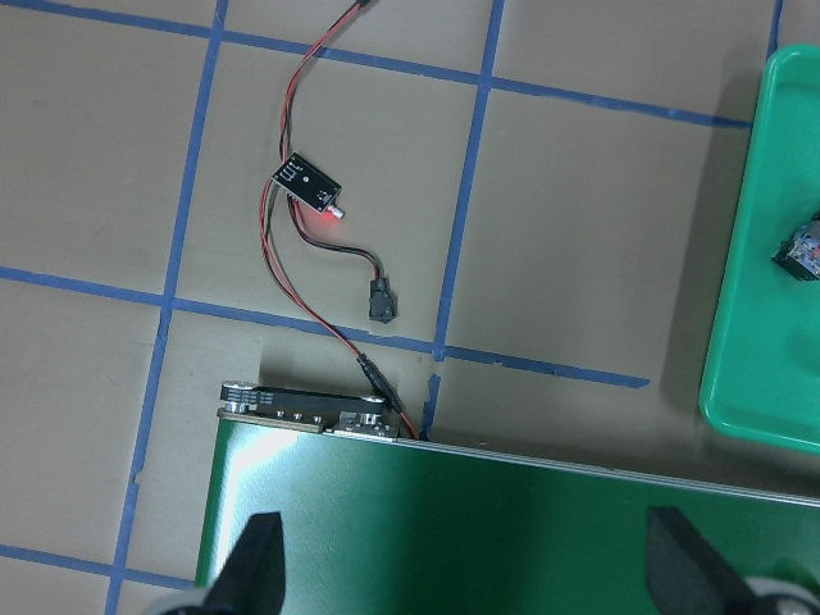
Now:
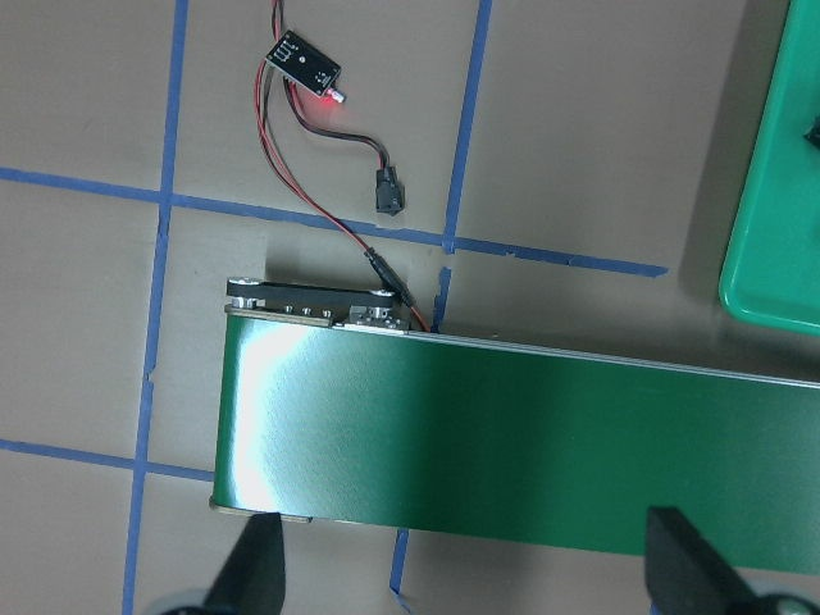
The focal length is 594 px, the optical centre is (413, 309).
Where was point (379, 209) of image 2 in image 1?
[372, 317]
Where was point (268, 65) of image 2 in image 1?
[274, 184]
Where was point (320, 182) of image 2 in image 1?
[317, 290]
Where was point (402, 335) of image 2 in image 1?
[390, 442]
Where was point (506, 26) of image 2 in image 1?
[493, 155]
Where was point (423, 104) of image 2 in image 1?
[416, 222]
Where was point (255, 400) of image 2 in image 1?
[241, 506]
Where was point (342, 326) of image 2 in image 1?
[332, 432]
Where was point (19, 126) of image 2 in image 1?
[34, 231]
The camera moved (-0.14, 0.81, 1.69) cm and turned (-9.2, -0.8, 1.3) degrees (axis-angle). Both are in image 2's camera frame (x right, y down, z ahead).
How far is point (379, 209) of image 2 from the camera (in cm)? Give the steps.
Same point in image 1: (372, 317)
Lens distortion: small
Without the rotation = (372, 317) rotated by (9.2, 0.8, -1.3) degrees = (379, 222)
Parallax in y = 222 − 209 = 13 px
Pixels from centre = 222 − 309 = -87 px
Depth = (focal length × move down − pixels from centre × move ahead) ÷ parallax = (594 × 0.81 − (-87) × 1.69) ÷ 13 = (481.14 − (-147.03)) ÷ 13 = 628.17 ÷ 13 = 48.3 cm
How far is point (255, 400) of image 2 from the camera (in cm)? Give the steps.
Same point in image 1: (241, 506)
Lens distortion: small
Without the rotation = (241, 506) rotated by (9.2, 0.8, -1.3) degrees = (260, 408)
Parallax in y = 408 − 400 = 8 px, too small to triangulate
Depth by eye ≈ 44.5 cm
